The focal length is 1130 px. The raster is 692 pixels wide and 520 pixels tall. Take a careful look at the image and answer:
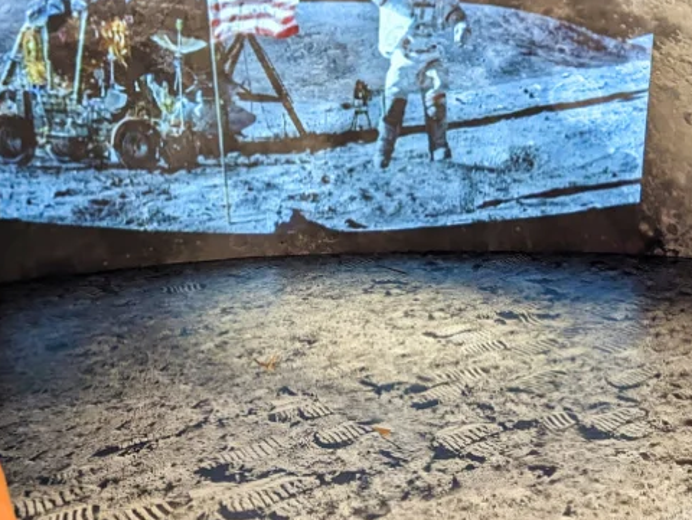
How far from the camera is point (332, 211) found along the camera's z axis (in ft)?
22.6

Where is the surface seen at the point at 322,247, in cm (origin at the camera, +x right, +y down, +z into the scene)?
(-15, -8, 691)

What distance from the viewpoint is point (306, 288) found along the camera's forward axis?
607 centimetres

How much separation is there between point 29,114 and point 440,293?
239cm

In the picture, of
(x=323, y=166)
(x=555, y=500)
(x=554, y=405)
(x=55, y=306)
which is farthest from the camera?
(x=323, y=166)

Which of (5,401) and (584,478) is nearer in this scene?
(584,478)

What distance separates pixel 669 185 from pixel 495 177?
1.02m

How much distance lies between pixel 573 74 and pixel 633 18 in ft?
1.54

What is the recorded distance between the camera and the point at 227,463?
3.83 meters

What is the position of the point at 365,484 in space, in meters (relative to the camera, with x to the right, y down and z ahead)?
(0.06, 0.71, 3.66)

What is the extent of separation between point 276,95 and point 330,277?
3.72 feet

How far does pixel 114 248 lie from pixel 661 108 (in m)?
3.27

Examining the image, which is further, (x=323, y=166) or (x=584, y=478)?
(x=323, y=166)

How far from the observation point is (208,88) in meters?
6.41

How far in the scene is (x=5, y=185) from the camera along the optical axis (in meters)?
6.05

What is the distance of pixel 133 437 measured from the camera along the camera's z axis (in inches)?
159

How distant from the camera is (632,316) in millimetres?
5571

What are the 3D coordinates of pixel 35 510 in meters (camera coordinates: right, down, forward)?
(-0.94, 0.75, 3.46)

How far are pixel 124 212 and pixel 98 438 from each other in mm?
2629

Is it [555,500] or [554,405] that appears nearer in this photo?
[555,500]

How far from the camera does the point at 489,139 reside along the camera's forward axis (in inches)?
271

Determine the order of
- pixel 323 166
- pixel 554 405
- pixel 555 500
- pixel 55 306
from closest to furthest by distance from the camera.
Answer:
pixel 555 500
pixel 554 405
pixel 55 306
pixel 323 166

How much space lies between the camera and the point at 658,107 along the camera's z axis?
6.63 meters
